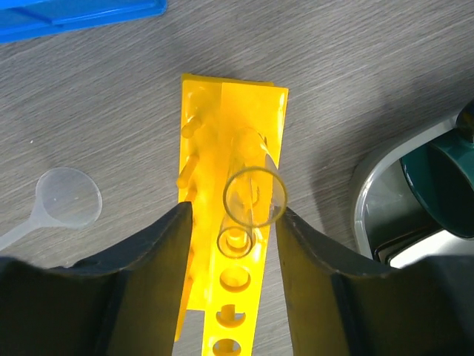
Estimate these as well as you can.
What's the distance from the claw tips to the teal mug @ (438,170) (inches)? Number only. 8.4
